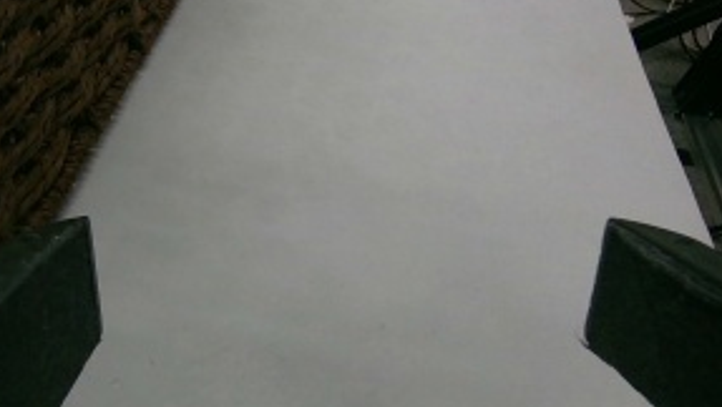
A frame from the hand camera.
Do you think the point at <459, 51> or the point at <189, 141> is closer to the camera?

point at <189, 141>

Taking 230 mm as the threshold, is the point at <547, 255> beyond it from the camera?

No

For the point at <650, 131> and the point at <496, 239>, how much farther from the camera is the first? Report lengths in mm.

48

